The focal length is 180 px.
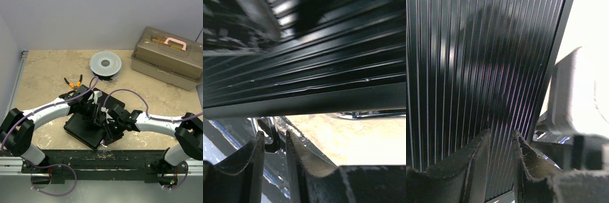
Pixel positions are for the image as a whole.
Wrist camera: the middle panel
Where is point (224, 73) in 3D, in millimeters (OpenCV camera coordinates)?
(-50, -18, 109)

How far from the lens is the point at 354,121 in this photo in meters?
0.162

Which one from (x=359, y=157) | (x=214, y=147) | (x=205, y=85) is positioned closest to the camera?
(x=205, y=85)

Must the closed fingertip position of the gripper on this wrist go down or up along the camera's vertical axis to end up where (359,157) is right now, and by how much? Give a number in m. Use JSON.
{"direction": "down", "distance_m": 0.024}

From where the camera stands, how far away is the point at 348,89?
3.15 inches

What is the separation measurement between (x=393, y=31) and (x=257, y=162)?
0.073 meters

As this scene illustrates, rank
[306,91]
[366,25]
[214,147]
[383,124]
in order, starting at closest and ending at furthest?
[366,25] < [306,91] < [383,124] < [214,147]

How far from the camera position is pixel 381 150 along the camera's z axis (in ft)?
0.541

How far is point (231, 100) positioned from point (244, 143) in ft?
0.470

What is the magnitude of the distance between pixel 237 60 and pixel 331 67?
5.4 centimetres

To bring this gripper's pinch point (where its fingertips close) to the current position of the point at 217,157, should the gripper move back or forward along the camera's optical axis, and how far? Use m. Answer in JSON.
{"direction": "forward", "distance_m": 0.147}

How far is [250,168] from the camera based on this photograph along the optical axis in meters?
0.068

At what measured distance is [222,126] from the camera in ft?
0.802

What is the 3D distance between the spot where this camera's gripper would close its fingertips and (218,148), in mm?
182

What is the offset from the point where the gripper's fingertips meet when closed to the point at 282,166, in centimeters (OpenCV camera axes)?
(-0.5, 5.4, 8.4)

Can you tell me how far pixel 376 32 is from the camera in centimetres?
6.8

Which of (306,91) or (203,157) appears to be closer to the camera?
(306,91)

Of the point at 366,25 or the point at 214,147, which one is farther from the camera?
the point at 214,147

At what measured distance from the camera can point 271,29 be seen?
6.1 cm

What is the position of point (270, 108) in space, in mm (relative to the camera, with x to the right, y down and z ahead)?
(-20, 4, 104)

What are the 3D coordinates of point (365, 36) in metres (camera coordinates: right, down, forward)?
(0.021, -0.023, 0.070)

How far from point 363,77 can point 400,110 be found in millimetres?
73

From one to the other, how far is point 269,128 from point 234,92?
102mm

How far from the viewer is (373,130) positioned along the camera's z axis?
6.25 inches

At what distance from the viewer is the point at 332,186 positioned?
3.9 centimetres

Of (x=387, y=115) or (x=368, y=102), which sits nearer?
(x=368, y=102)
